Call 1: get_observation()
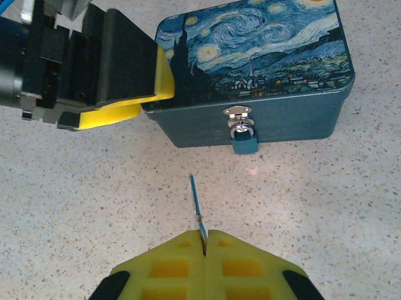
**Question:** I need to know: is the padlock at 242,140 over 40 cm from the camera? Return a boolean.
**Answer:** false

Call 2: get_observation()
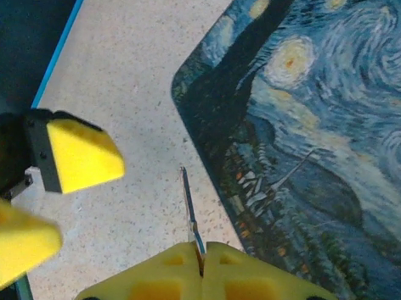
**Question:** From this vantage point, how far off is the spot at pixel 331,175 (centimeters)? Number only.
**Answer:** 11.3

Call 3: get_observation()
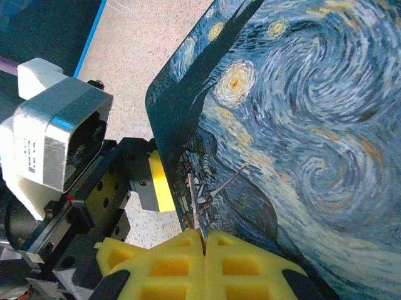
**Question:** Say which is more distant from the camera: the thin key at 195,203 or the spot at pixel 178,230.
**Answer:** spot at pixel 178,230

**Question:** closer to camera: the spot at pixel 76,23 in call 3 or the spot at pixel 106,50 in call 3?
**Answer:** spot at pixel 106,50 in call 3

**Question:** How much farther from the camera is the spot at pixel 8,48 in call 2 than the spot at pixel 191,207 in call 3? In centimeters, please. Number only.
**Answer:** 52.2

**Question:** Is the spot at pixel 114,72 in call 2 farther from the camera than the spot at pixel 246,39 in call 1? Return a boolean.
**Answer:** true

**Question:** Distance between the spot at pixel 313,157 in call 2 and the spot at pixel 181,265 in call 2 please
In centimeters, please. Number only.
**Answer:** 6.6

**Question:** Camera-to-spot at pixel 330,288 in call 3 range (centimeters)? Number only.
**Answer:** 7.0

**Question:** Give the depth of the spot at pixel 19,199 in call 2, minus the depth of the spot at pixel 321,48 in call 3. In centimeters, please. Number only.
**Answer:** 48.3

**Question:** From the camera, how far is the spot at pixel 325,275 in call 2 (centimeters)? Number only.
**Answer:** 10.6

